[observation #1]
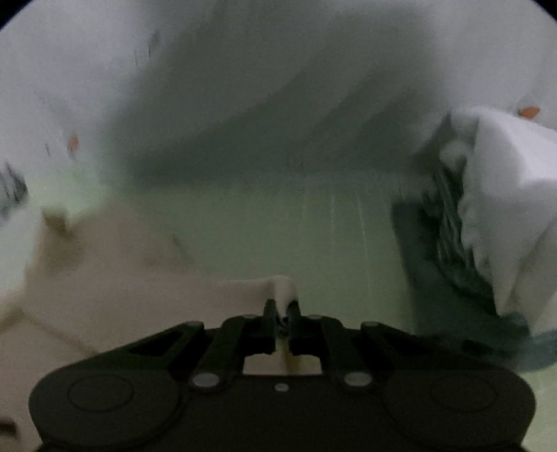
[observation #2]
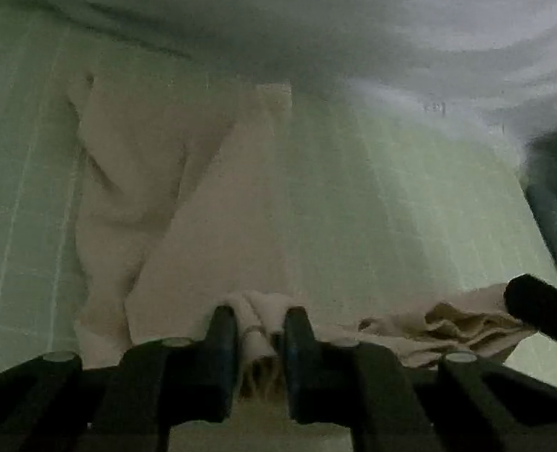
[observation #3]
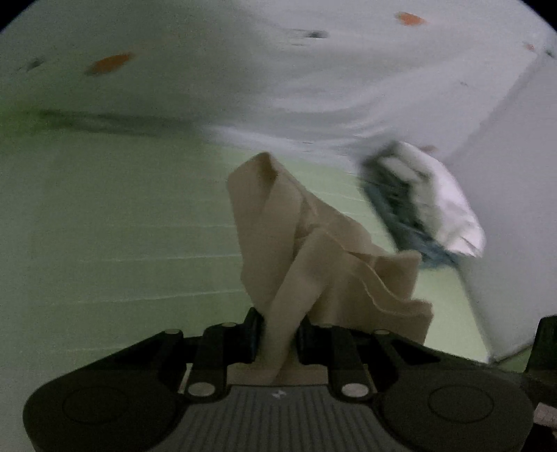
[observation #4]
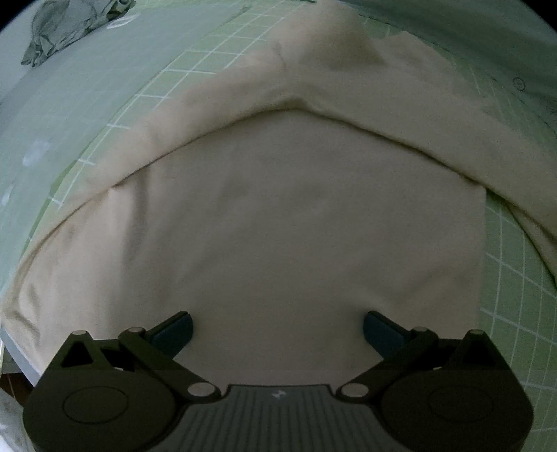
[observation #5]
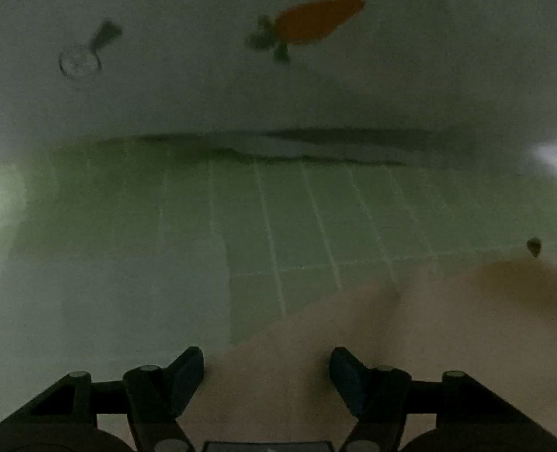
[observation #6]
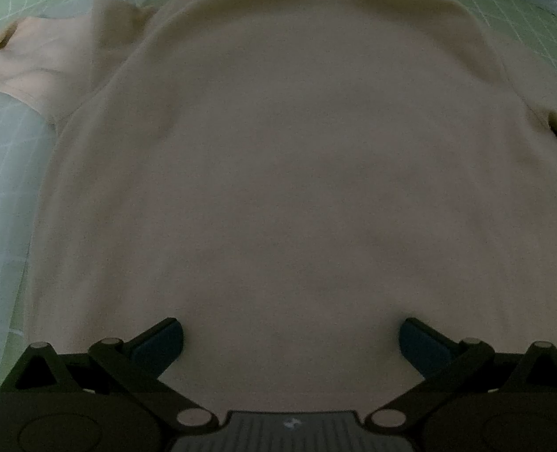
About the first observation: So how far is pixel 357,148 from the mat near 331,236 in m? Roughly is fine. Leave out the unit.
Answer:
0.16
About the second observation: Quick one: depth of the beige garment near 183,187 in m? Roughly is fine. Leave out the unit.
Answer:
0.40
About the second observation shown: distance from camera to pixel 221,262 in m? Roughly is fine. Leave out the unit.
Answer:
0.37
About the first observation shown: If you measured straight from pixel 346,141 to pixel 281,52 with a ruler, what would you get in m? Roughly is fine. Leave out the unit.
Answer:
0.16
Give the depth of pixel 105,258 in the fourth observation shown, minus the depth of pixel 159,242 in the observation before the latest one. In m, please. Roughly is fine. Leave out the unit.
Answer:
-0.06
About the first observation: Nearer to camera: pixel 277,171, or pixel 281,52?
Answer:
pixel 281,52
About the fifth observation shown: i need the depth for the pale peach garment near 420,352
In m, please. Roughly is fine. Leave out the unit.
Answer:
0.17
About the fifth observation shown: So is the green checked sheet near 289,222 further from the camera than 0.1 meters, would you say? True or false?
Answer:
True
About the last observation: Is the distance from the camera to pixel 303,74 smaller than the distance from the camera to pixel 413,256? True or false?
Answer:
False
